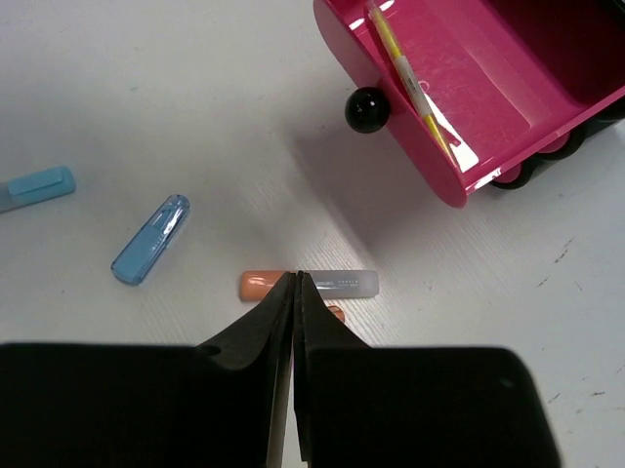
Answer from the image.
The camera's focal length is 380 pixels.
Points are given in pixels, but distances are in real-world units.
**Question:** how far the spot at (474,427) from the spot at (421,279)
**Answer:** 0.333 m

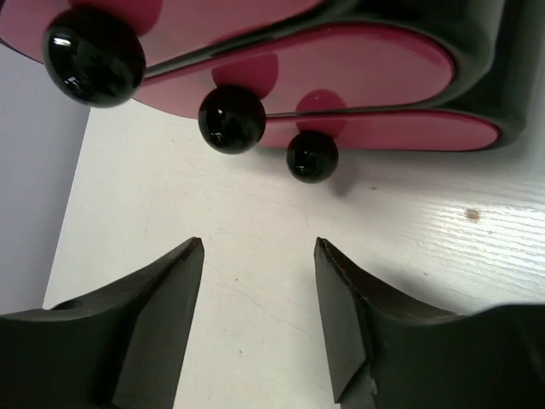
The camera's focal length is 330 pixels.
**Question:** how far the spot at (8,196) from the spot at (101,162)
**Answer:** 0.244 m

